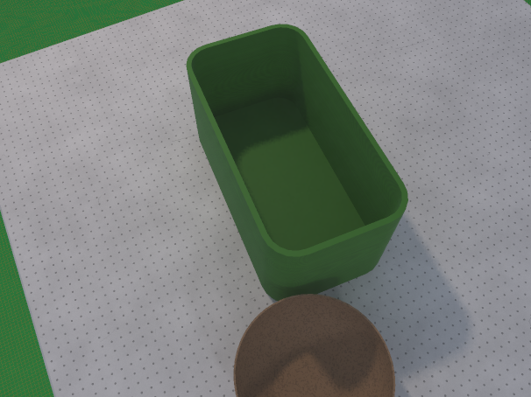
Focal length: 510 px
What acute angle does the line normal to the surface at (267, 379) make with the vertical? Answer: About 33°.
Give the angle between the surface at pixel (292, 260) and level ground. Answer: About 88°.
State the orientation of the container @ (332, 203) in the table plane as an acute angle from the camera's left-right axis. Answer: About 67°.
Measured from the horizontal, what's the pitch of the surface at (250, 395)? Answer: About 52°.
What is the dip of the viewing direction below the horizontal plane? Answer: About 61°.
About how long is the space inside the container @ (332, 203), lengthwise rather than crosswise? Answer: About 22.3 centimeters.
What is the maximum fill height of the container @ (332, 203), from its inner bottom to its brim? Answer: About 10.7 centimeters.
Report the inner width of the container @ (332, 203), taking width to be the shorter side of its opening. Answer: About 11.3 centimeters.
